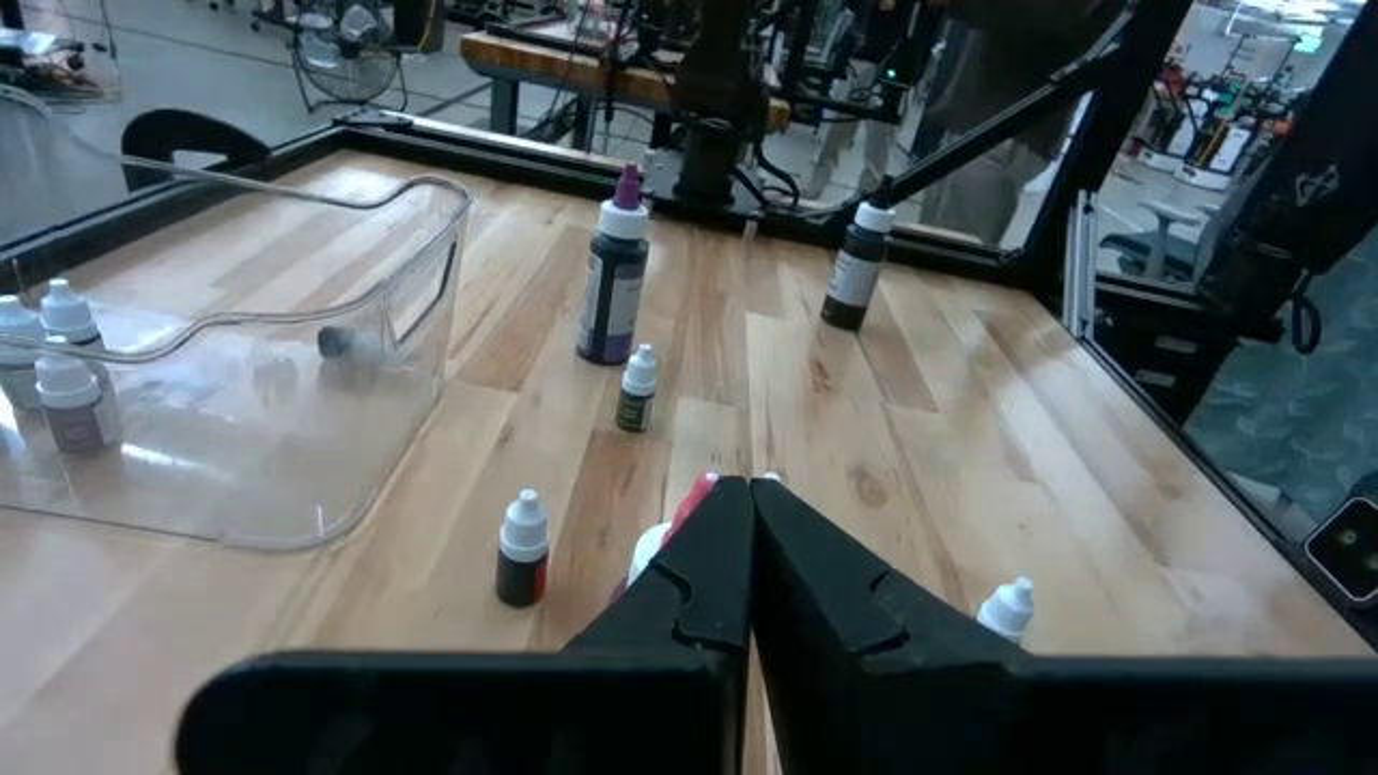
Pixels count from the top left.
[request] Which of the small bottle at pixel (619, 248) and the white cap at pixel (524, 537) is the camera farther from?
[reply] the small bottle
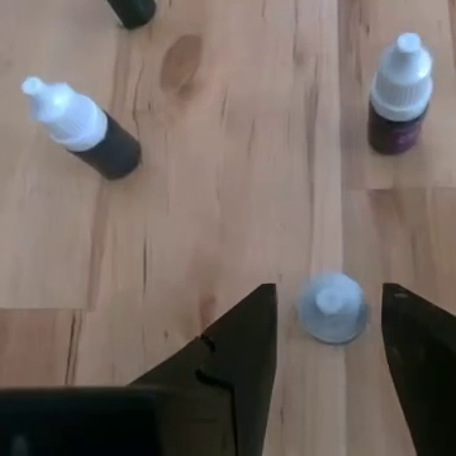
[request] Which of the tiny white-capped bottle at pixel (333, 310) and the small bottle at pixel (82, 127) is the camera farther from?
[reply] the small bottle
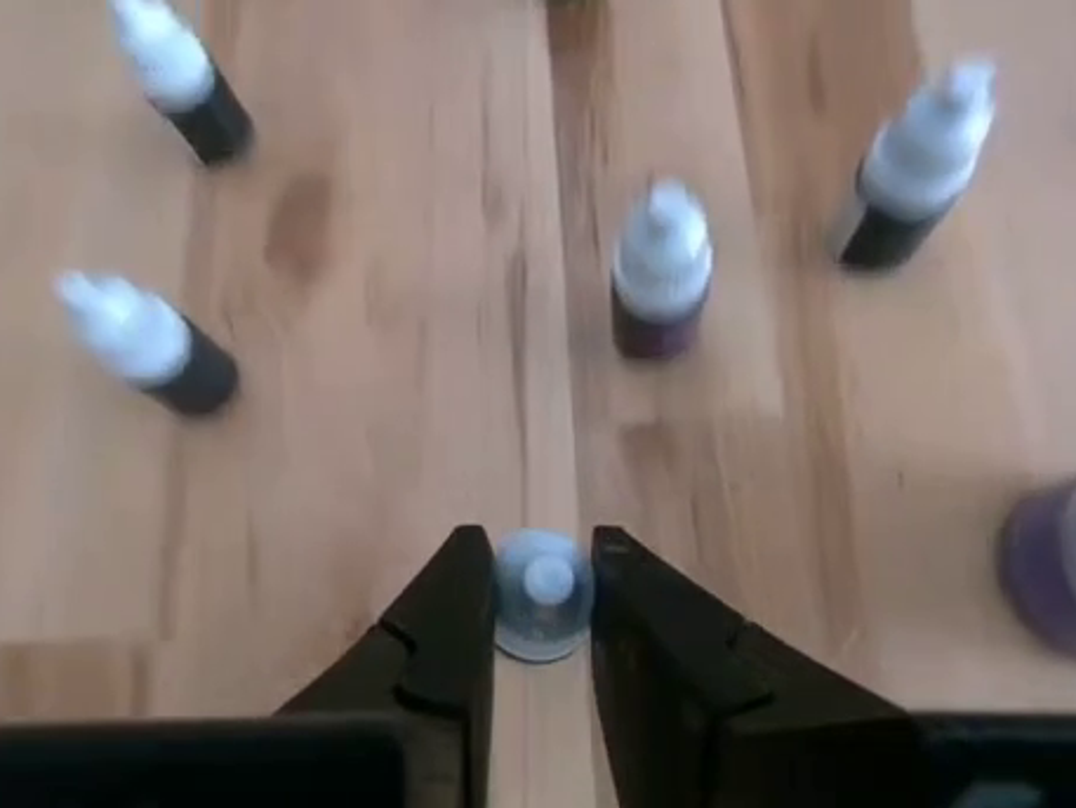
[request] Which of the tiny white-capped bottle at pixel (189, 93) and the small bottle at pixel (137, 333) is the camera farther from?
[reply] the tiny white-capped bottle
